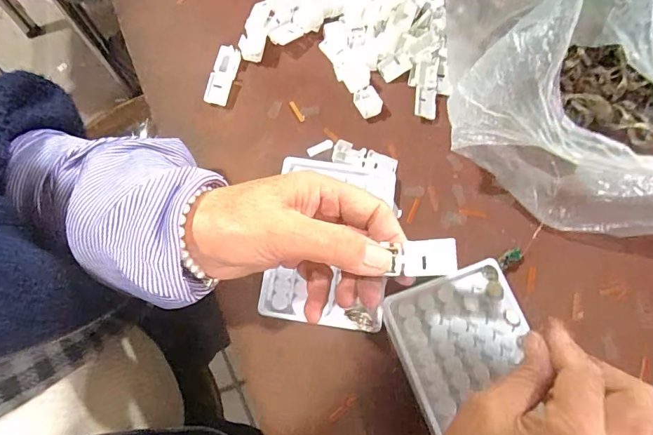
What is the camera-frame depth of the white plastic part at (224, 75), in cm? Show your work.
Edge pixels: (233, 45), (213, 105)
Real size across the line of sight ≈ 5.6 cm
Apparent size = √((233 − 213)² + (105 − 45)²) = 63 px
Focal length ≈ 410 px
Distance from the camera = focal length × real size / apparent size = 410 × 5.6 / 63 = 36.4 cm
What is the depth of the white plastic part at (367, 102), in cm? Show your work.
Edge pixels: (359, 89), (376, 116)
Real size across the line of sight ≈ 2.8 cm
Apparent size = √((376 − 359)² + (116 − 89)²) = 32 px
Distance from the camera = focal length × real size / apparent size = 410 × 2.8 / 32 = 35.9 cm
